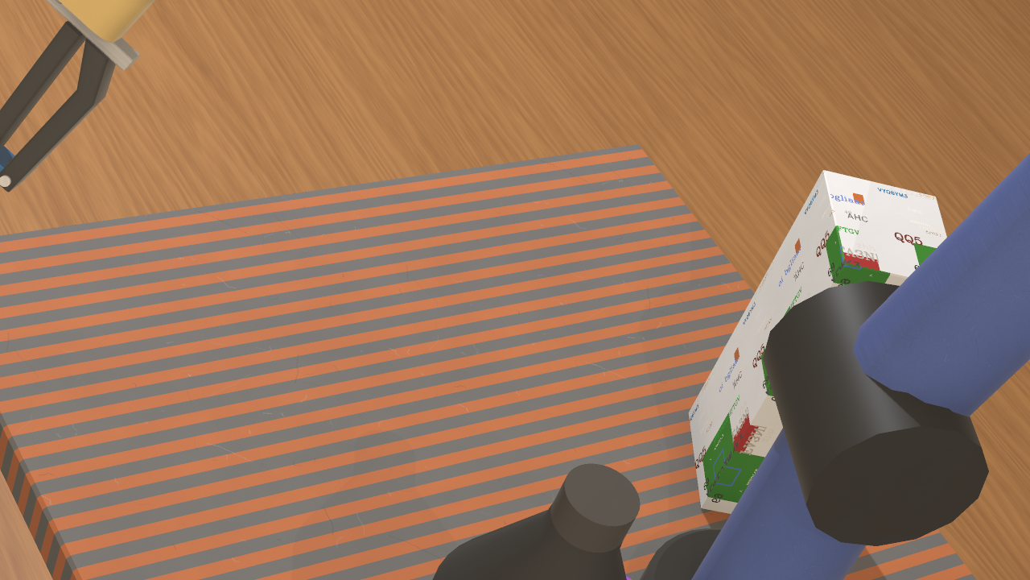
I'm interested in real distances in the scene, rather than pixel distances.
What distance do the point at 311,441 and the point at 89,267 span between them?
17.2 centimetres

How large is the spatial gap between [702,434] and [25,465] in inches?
15.97

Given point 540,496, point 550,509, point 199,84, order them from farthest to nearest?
point 199,84
point 540,496
point 550,509

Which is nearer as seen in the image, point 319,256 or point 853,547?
point 853,547

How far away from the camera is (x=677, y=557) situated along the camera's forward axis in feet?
3.794

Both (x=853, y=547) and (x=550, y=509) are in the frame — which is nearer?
(x=550, y=509)

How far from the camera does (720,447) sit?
122.9 centimetres

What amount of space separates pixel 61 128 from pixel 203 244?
438mm

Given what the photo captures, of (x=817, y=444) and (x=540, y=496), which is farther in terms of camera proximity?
(x=540, y=496)

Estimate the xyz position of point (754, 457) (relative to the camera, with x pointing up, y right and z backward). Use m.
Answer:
(-0.097, 0.139, -1.210)

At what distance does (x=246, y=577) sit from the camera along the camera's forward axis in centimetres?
109.6

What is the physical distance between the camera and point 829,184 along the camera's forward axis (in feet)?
3.785

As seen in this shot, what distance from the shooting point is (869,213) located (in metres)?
1.146

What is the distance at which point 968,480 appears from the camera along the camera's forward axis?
101.1cm

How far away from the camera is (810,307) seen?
3.421 ft

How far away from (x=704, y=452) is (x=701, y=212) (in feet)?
4.746

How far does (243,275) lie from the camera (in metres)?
1.258

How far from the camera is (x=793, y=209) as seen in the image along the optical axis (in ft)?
9.022

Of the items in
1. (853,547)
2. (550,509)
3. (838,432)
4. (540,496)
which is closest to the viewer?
(550,509)

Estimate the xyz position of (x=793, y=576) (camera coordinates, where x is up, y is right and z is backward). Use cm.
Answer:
(-14.7, 14.4, -107.5)

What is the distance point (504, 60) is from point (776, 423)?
1643 mm

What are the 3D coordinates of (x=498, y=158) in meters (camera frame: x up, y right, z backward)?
(0.166, -0.021, -2.627)

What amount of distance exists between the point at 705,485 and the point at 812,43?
1.907 m
